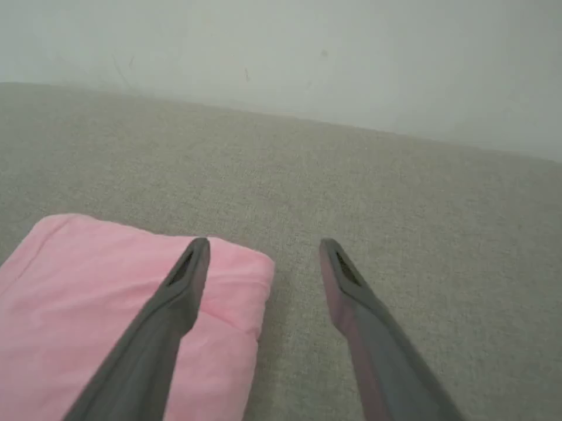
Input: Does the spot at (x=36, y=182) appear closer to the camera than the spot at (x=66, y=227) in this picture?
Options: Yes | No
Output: No
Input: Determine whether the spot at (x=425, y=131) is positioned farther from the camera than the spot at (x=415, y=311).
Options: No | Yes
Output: Yes
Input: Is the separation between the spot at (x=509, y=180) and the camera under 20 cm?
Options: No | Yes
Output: No
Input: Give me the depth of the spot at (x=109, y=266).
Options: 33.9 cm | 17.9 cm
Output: 17.9 cm
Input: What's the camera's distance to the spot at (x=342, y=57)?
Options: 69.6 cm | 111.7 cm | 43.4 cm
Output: 43.4 cm
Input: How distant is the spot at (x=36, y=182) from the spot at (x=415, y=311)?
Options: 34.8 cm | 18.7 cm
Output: 34.8 cm
